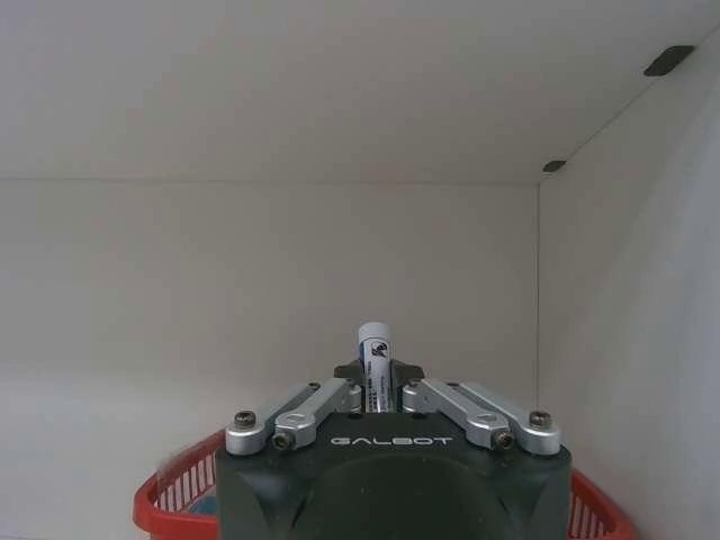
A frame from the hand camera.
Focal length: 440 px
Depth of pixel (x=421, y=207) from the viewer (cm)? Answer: Pixel (x=421, y=207) sits about 37.3 centimeters away.
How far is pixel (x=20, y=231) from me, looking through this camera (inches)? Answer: Around 15.2 inches.
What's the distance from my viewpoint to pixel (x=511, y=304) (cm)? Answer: That's 36.3 centimeters.
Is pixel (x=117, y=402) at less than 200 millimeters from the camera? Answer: nope
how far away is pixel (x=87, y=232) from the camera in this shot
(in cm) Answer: 38.5 centimeters or so.
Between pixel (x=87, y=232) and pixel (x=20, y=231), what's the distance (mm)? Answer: Somewhere around 61 millimeters.
